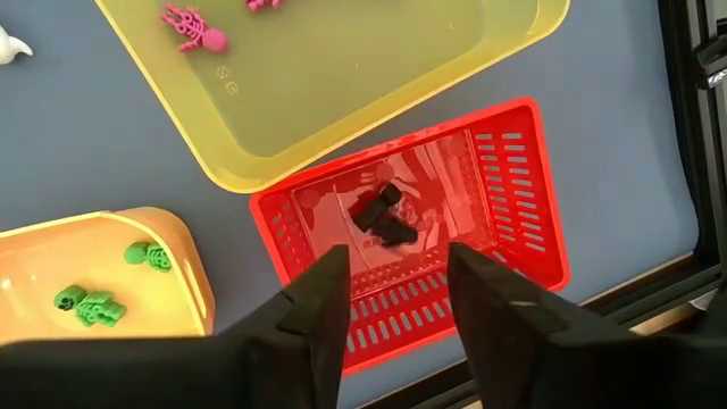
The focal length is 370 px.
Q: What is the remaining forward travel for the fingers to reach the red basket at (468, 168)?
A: 143 mm
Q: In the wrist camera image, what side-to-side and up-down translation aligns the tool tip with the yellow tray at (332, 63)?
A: 28 mm left, then 57 mm up
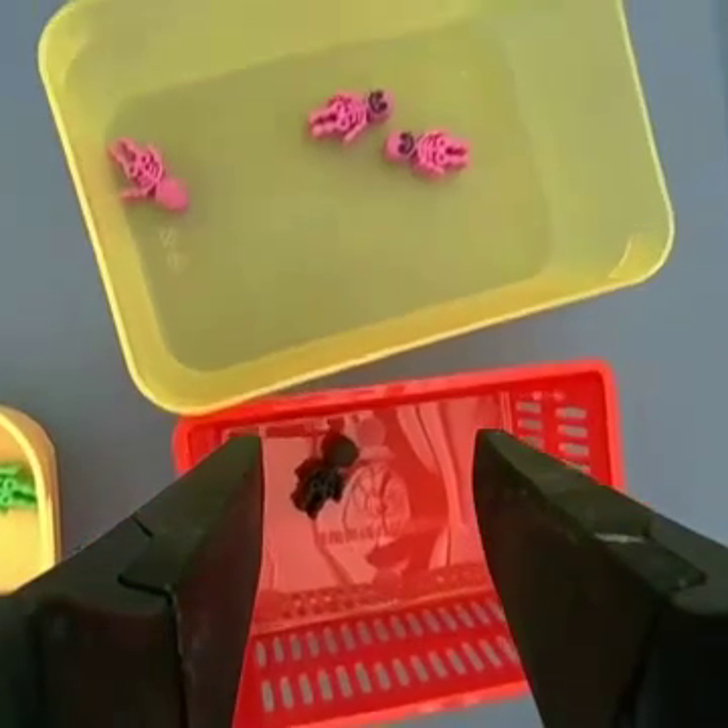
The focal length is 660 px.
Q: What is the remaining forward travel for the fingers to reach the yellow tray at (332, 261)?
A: 170 mm
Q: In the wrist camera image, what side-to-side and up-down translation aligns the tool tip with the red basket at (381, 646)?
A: 19 mm right, then 137 mm down
